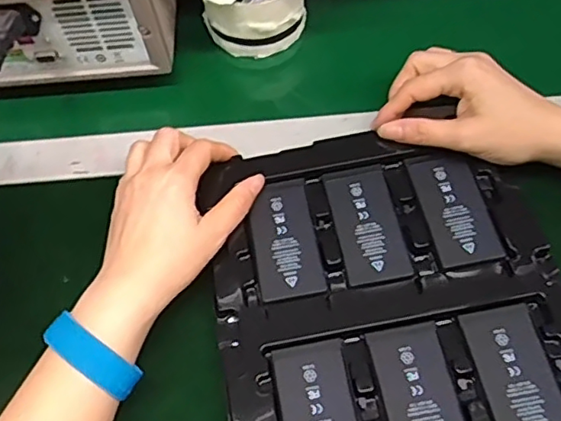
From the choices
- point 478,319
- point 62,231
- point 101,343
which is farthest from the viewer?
point 62,231

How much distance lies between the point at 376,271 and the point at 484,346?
0.259ft

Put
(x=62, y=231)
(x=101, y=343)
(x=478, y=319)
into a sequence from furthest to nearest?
(x=62, y=231)
(x=478, y=319)
(x=101, y=343)

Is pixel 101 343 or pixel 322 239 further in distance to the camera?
pixel 322 239

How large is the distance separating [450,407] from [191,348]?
6.25 inches

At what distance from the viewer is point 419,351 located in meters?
0.357

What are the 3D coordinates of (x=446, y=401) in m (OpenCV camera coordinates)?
(0.097, 0.111, 0.343)

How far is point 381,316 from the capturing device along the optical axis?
1.219 feet

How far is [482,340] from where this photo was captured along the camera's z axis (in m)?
0.359

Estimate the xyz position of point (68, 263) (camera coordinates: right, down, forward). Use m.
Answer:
(-0.148, 0.037, 0.411)

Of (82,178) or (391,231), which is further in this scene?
(82,178)

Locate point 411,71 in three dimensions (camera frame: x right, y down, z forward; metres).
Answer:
(0.097, -0.102, 0.435)

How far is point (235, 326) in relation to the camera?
1.221ft

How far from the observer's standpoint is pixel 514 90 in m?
0.404

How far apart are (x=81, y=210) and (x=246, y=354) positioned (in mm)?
168

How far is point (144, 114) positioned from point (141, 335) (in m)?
0.249

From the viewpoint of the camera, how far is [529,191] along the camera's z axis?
0.407m

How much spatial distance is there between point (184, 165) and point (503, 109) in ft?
0.710

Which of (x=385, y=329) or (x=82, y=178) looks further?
(x=82, y=178)

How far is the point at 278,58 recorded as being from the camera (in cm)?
50.9

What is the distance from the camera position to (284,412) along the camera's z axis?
34.5cm

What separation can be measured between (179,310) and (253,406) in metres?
0.076

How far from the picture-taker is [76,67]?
0.464 meters
